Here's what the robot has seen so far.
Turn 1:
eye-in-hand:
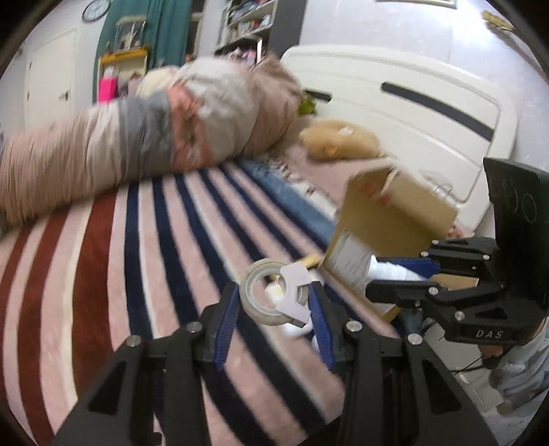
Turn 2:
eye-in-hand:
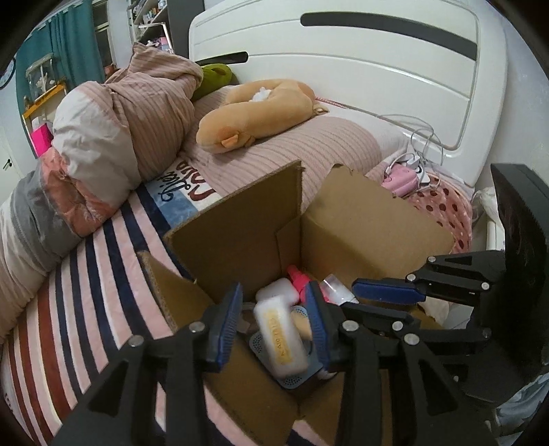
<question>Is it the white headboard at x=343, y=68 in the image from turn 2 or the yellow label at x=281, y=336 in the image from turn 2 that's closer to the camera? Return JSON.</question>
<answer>{"answer": "yellow label"}</answer>
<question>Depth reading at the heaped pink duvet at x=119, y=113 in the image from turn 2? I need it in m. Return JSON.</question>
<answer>{"answer_m": 0.310}</answer>
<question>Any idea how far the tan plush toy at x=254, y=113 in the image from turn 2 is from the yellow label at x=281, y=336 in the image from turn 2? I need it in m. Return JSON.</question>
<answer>{"answer_m": 0.393}</answer>
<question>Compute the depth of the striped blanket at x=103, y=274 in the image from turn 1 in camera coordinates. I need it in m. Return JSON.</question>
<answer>{"answer_m": 0.256}</answer>
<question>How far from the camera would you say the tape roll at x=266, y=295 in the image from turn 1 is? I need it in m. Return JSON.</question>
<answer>{"answer_m": 0.296}</answer>
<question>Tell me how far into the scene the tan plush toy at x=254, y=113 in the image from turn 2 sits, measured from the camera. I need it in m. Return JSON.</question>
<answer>{"answer_m": 0.376}</answer>
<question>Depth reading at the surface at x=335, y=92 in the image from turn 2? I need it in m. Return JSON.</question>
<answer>{"answer_m": 0.515}</answer>
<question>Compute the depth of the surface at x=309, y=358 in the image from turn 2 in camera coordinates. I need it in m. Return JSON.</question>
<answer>{"answer_m": 0.192}</answer>
